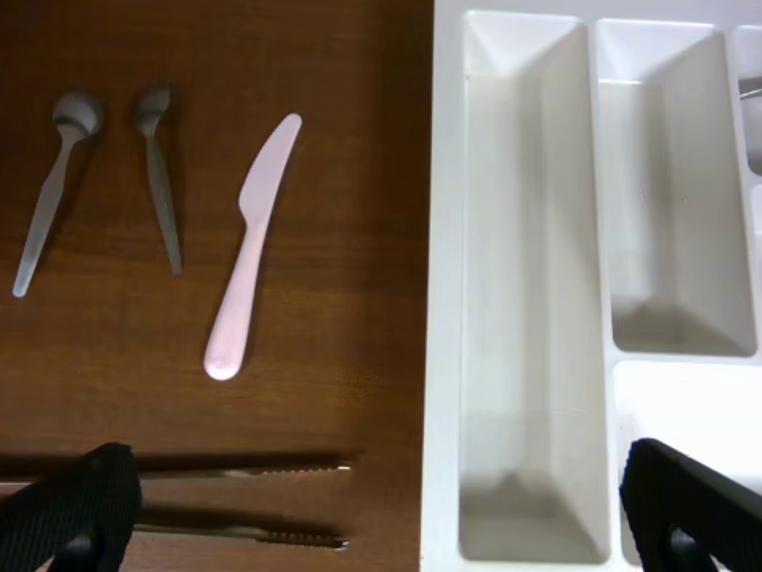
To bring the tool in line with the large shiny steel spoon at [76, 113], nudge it left.
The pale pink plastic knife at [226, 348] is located 8.8 inches from the end effector's fingertips.
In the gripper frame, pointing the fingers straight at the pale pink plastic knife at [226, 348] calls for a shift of 3.6 inches to the left and 3.6 inches down.
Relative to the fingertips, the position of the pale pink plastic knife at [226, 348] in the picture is higher.
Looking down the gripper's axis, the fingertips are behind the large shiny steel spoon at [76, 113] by 10.6 inches.
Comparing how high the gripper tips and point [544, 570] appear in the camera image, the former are higher.
